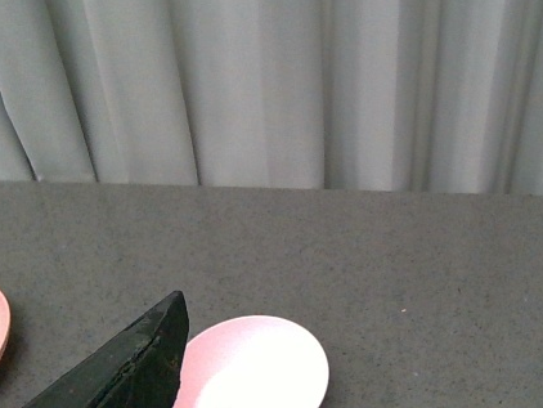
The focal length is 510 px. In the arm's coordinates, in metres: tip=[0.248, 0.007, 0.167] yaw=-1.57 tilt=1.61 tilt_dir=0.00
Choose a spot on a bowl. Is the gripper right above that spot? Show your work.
Bowl: pixel (248, 391)
Spot straight below the gripper: below the image
Offset right in the image ≈ -0.093 m
Offset up in the image ≈ 0.218 m
Image right, in the arm's axes = (cos(yaw), sin(yaw)) = (cos(-1.57), sin(-1.57)) = (0.001, -1.000)
Image up, in the arm's axes = (-sin(yaw), cos(yaw)) = (1.000, 0.001)
Move = offset right × image right + offset up × image up = -0.093 × (0.001, -1.000) + 0.218 × (1.000, 0.001) = (0.218, 0.093) m
Target = tip + move = (0.248, 0.007) + (0.218, 0.093) = (0.466, 0.100) m
Length of the move = √(0.218² + 0.093²) = 0.237 m
Lined up (within 0.02 m)? 0.237 ≥ 0.02, so no
